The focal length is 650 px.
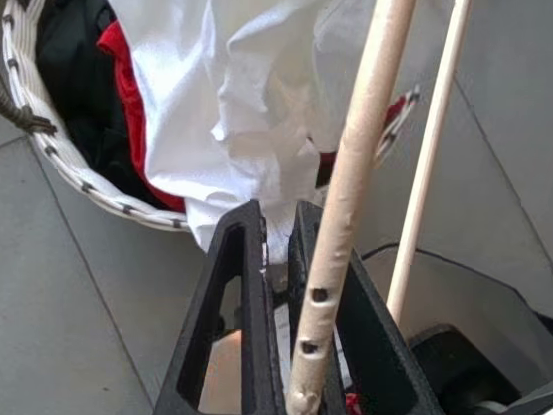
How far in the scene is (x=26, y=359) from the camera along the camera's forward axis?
837 millimetres

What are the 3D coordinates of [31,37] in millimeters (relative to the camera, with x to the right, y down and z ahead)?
(-223, -154, 585)

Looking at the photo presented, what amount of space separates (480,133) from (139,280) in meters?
0.562

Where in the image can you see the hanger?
(367, 101)

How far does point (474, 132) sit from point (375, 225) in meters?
0.221

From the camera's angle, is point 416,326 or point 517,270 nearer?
point 416,326

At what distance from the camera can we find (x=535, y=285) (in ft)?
3.368

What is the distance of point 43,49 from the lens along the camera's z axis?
1.967 feet

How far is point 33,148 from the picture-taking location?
2.882ft

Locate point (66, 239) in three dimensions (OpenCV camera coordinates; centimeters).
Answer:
(-28.9, 4.4, 87.3)

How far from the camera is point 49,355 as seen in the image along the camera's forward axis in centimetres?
84.5

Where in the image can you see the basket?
[29, 80]

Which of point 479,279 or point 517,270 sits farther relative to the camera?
point 517,270

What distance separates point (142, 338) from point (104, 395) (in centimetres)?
9.2

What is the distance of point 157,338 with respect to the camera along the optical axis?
88.2 cm

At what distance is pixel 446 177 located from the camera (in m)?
1.012

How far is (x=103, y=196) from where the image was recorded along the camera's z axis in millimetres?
545

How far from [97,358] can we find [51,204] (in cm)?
22.0

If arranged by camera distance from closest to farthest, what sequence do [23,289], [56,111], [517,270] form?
[56,111] < [23,289] < [517,270]
